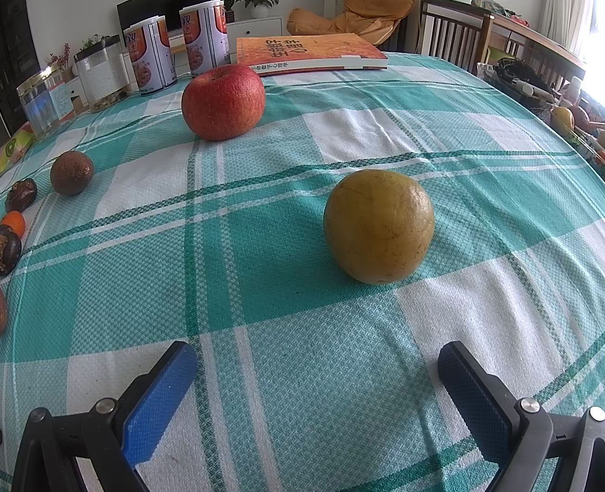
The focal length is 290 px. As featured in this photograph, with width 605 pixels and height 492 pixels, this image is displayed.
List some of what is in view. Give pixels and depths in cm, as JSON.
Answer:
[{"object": "yellow-green round fruit", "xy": [379, 226], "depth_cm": 10.1}, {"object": "orange book", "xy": [306, 54], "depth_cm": 32.0}, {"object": "red apple", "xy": [222, 101], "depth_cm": 18.1}]

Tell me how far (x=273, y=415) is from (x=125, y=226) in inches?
5.77

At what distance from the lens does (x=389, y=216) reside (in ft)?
0.330

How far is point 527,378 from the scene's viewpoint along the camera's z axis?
8.9 cm

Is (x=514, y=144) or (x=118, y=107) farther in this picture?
(x=118, y=107)

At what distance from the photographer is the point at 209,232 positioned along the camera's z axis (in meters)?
0.153

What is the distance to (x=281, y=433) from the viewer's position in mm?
89

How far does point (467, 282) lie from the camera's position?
12.5cm

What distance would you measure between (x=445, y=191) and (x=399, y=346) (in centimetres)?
11.2

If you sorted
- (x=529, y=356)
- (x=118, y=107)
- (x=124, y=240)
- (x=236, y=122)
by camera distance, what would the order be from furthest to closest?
(x=118, y=107)
(x=236, y=122)
(x=124, y=240)
(x=529, y=356)

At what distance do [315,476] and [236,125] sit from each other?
21.9 centimetres

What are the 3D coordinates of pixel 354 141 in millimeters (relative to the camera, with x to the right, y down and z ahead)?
(38, -79, 203)

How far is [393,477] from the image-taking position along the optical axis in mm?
74

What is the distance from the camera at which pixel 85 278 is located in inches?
5.38

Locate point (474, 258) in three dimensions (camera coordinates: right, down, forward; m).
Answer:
(0.092, 0.005, 0.133)

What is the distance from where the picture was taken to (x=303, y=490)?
0.243 feet

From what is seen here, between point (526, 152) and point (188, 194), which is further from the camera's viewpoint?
point (526, 152)

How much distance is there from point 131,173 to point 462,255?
244 mm
